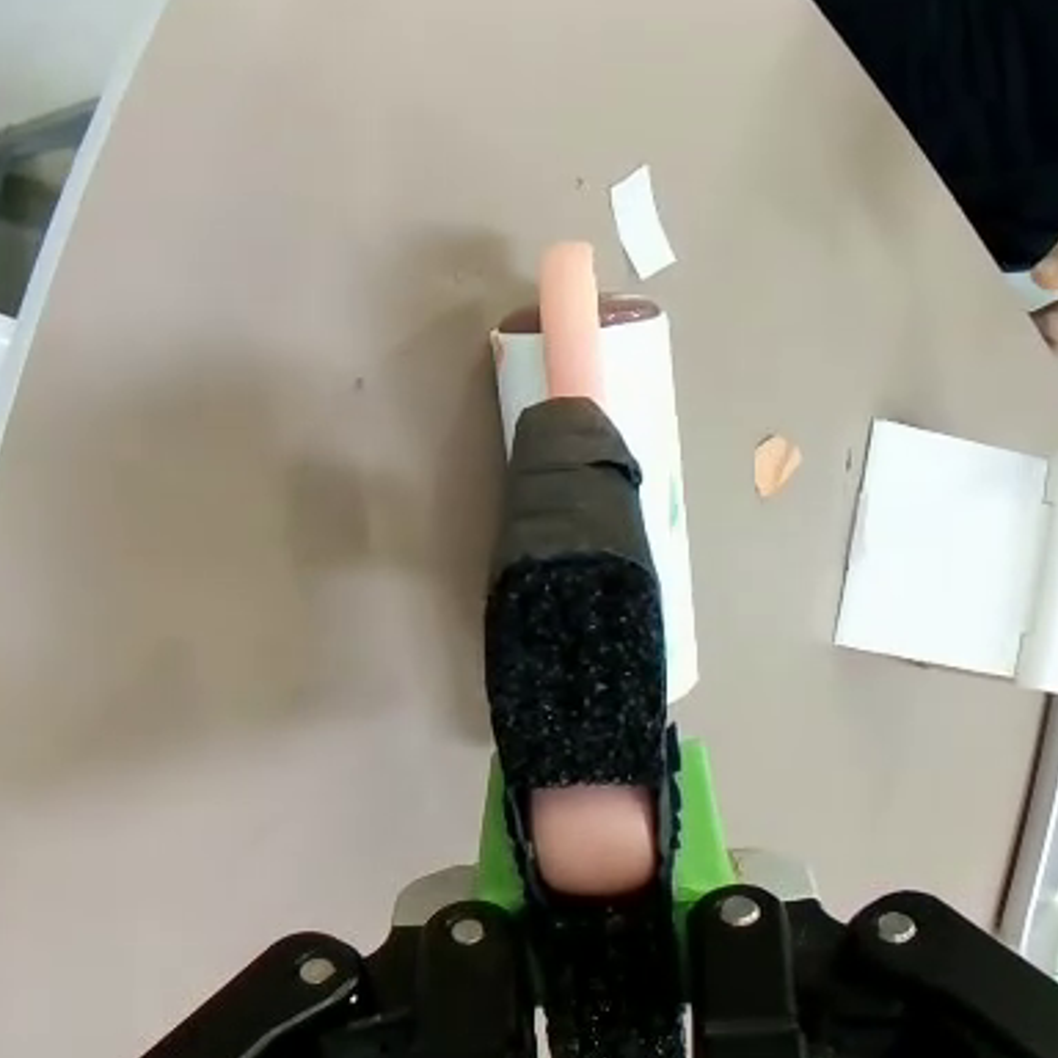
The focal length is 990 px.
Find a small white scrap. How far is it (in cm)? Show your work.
Pixel: (632, 199)
Endpoints: (626, 177), (655, 275)
Size in pixels = sqrt((655 - 626)^2 + (275 - 177)^2) = 102 px
Physical size ≈ 3.2 cm
Depth = focal length * physical size / size in pixels = 990 * 3.2 / 102 = 31.1 cm
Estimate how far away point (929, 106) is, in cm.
66.3
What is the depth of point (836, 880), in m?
0.467
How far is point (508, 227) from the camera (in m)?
0.253
